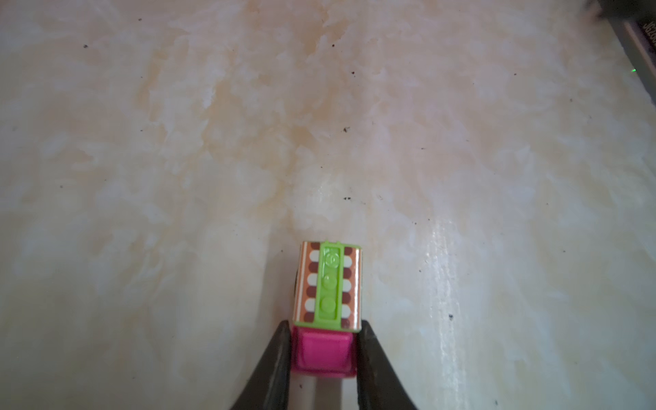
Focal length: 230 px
> How far is the point at x=401, y=277 from where the picture was taken?
About 12.0 centimetres
> what depth is the point at x=91, y=146 at
About 14.0 centimetres
> Is the point at x=188, y=244 located more distant from the camera compared to the point at x=543, y=53? (Y/N)
N
> Can you tell how far the point at x=59, y=226 is from the camera?
About 12.3 centimetres
> How far away does the point at x=230, y=254 sit from the point where this was shot?
About 12.1 centimetres
